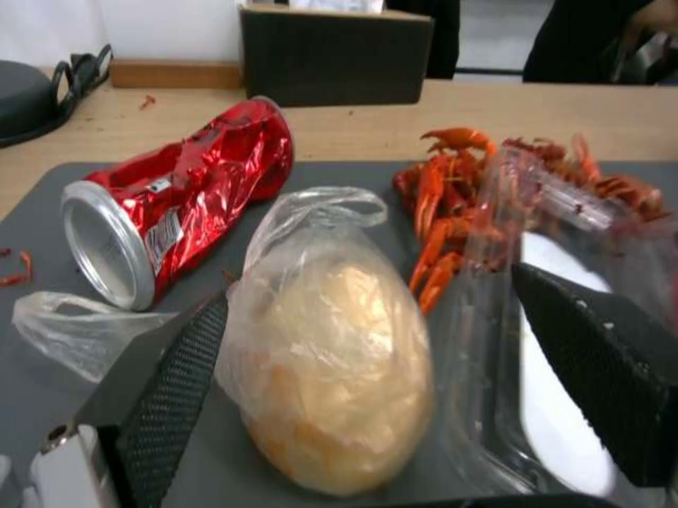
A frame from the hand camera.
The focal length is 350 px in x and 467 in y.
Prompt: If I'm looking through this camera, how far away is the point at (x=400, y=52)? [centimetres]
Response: 42.2 centimetres.

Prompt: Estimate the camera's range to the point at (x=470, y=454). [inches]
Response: 5.7 inches.

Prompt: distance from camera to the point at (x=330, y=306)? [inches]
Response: 4.7 inches.

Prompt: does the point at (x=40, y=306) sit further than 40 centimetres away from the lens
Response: No.

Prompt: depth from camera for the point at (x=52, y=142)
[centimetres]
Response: 31.4 centimetres.

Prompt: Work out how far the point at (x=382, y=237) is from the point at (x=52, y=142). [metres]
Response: 0.314 metres.

